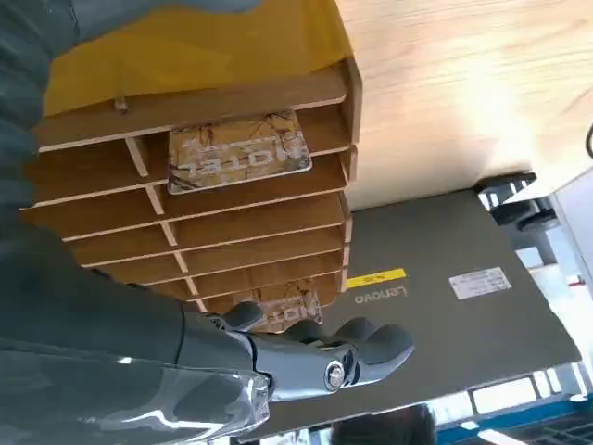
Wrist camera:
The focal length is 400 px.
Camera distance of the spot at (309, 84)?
about 18.1 centimetres

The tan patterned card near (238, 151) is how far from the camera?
about 16.3 centimetres

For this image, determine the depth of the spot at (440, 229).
about 52.7 centimetres

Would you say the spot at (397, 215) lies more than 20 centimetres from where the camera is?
yes

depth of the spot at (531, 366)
about 40.4 centimetres

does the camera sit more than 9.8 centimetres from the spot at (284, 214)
yes

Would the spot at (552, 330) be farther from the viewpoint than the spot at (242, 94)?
yes

